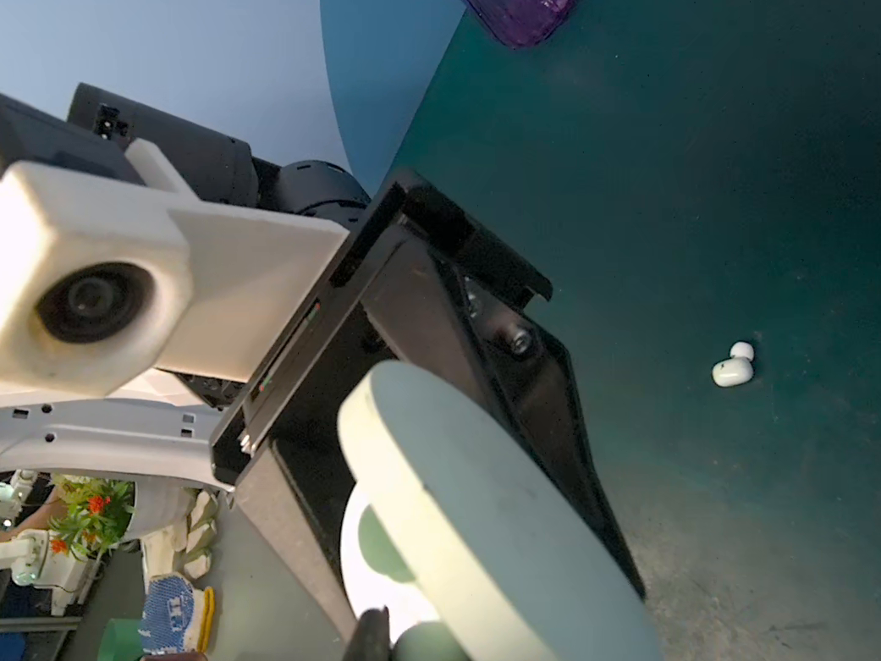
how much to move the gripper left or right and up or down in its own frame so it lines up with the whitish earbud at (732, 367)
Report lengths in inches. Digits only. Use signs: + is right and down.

[7.3, 3.6]

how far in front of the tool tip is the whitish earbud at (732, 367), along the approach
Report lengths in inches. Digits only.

9.2

